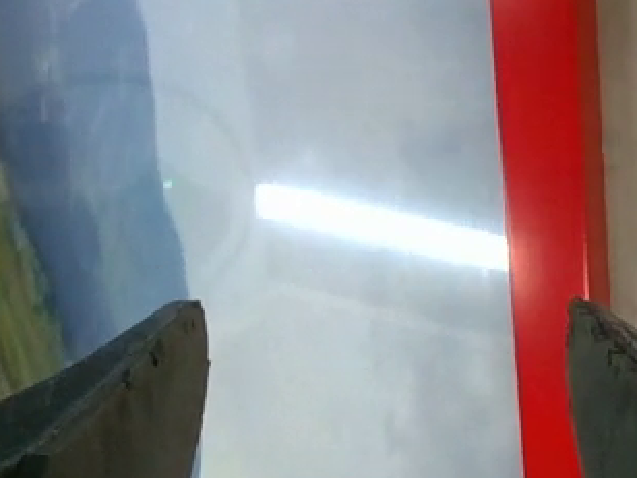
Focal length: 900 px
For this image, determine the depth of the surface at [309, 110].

roughly 10.2 in

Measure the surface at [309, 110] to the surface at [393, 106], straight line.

roughly 1.1 in

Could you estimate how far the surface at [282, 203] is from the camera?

roughly 10.8 in

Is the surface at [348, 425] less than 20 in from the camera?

yep

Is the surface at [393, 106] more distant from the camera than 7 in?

yep

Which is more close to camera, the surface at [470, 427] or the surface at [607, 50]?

the surface at [607, 50]

